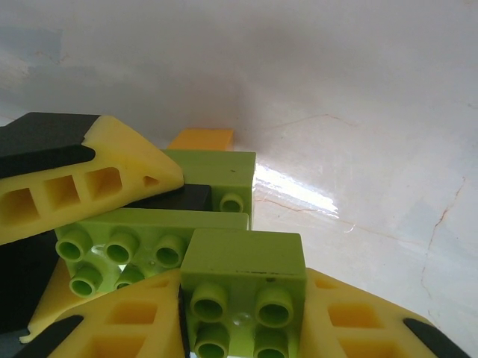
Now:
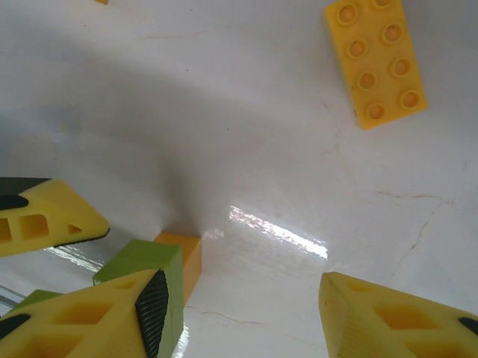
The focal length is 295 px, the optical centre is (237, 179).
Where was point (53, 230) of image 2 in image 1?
moved
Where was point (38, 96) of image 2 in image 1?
out of view
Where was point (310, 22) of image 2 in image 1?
out of view
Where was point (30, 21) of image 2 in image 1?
out of view
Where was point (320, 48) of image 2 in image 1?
out of view
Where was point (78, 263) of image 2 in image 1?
hidden
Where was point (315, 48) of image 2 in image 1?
out of view
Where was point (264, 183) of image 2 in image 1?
[354, 20]
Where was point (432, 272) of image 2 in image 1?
out of view
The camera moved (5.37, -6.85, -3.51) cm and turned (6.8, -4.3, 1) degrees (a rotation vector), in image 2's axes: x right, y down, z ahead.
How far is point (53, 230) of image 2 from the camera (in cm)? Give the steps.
In image 1: it moved, so can't triangulate
Estimated depth ≈ 12.9 cm
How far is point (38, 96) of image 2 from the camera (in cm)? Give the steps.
In image 1: out of view, so can't triangulate
Estimated depth ≈ 20.2 cm
